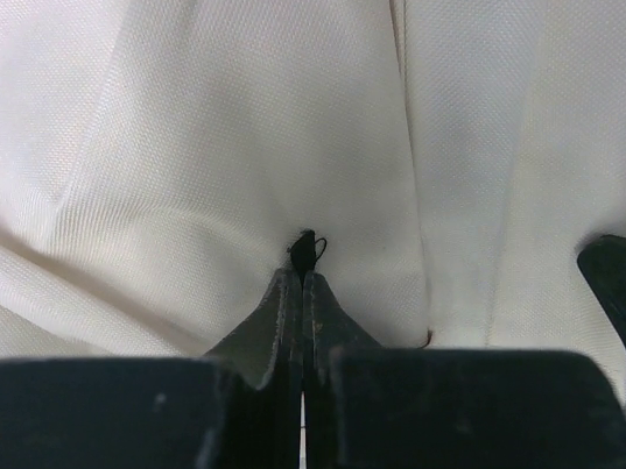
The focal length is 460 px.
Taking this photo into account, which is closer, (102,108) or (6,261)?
(102,108)

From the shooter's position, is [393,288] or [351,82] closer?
[351,82]

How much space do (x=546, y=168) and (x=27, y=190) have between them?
0.156m

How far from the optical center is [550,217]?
0.140 meters

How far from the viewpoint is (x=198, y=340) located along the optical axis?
155mm

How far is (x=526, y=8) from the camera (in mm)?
114

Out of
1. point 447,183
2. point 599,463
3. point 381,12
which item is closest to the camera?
point 599,463

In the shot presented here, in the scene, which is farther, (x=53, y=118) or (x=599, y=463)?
(x=53, y=118)

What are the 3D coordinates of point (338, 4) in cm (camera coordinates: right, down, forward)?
(0.6, -5.7, 11.2)

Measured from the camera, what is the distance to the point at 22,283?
0.480 ft

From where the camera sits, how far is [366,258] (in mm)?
146

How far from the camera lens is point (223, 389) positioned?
36 mm

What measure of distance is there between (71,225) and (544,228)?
0.146m

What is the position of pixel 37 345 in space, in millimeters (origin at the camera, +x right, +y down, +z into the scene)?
(-97, 39, 160)

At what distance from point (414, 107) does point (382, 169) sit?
19mm

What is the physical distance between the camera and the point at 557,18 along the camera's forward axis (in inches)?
4.54

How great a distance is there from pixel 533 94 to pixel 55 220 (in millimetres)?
144

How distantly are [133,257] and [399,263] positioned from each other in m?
0.084

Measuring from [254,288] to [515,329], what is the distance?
9.2 cm

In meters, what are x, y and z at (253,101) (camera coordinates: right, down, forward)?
(-0.016, -0.036, 0.123)

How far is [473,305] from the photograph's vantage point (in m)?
0.156

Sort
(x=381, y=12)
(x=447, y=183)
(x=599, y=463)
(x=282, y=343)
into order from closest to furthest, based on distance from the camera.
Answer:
(x=599, y=463), (x=282, y=343), (x=381, y=12), (x=447, y=183)

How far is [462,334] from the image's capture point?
0.527 feet
